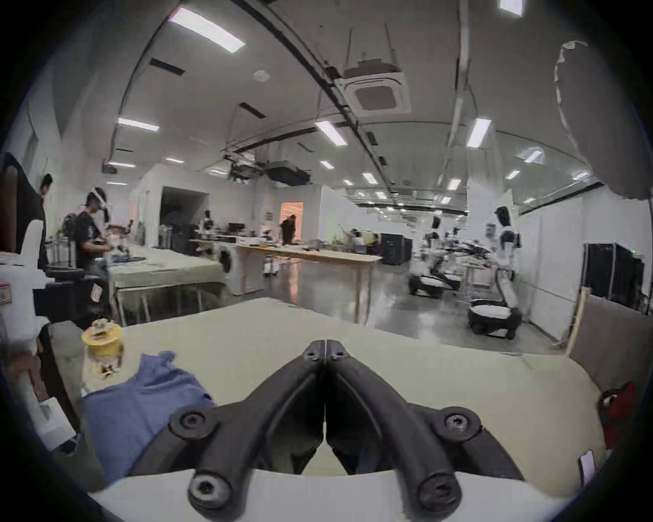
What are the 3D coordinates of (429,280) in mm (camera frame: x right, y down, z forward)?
(1902, 366, 3253)

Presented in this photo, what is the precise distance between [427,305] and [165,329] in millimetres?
3360

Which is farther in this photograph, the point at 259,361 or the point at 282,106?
the point at 282,106

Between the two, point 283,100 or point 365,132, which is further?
point 365,132

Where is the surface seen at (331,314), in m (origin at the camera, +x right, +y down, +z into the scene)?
(0.067, 0.691, 2.434)

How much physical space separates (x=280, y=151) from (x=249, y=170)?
5.397 ft

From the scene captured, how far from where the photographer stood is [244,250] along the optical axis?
97.23 inches

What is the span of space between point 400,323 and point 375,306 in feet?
2.16

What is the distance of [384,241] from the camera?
8187mm

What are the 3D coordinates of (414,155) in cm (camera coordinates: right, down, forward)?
(371.4, -450.6, 686.4)

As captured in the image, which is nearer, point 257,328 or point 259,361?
point 259,361

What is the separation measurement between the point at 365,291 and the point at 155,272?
11.212 feet

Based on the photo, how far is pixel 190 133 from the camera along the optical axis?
17.235 ft

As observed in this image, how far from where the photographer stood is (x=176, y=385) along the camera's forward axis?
362 mm

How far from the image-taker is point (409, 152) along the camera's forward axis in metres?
6.81

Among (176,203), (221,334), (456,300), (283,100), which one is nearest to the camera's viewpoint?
(221,334)

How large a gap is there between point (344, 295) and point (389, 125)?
602.5cm

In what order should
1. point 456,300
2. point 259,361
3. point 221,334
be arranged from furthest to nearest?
point 456,300 > point 221,334 > point 259,361

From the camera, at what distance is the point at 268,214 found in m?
7.87

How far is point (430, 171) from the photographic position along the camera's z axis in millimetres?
7621

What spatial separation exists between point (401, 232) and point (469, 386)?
8.36 metres

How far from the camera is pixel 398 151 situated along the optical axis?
6.96 m

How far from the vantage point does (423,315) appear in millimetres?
2460
